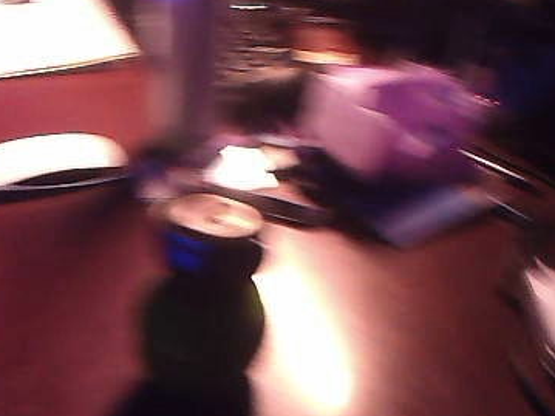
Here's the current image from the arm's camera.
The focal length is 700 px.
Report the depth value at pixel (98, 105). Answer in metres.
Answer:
0.730 m
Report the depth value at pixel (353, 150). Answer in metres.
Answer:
0.592 m
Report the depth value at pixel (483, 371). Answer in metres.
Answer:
0.453 m
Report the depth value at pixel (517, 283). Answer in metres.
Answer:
0.529 m
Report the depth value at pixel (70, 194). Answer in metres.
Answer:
0.595 m
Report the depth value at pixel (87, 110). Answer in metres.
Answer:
0.722 m
